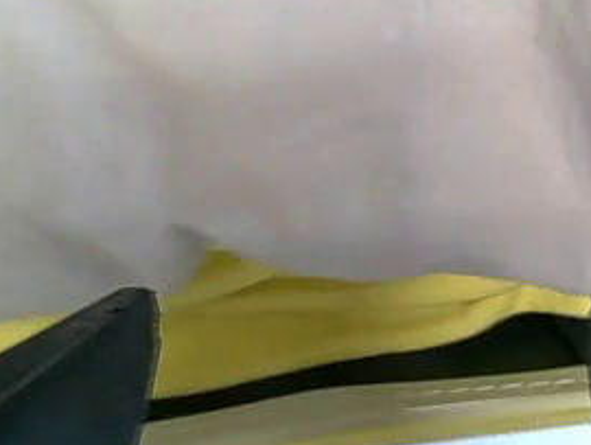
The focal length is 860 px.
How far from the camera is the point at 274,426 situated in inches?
9.10

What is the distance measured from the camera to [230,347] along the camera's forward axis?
246 mm

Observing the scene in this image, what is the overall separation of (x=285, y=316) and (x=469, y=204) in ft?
0.247

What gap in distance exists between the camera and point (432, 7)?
179 millimetres

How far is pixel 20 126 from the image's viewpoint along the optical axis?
0.637ft

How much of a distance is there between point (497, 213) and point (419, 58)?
40 millimetres

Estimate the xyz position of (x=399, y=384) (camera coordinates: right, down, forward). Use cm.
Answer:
(3.0, 4.6, 24.1)

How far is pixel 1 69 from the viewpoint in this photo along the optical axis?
0.191 m

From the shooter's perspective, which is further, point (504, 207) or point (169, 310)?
point (169, 310)

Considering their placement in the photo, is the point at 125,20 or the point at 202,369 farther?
the point at 202,369

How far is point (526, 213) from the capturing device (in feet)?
0.634

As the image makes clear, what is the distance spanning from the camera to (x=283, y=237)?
0.199 meters

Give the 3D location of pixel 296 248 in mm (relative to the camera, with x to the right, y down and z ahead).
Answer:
(1, 6, 201)

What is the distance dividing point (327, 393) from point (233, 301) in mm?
36

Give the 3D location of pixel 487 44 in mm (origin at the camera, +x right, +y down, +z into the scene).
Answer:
(42, -38, 182)

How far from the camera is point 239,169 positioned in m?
0.193

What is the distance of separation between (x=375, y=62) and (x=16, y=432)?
0.361 feet

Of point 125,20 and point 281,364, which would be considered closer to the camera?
point 125,20

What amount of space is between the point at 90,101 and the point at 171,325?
7.6 centimetres

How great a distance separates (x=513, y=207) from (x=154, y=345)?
0.086 metres

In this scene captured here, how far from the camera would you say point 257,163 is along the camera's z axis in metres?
0.192
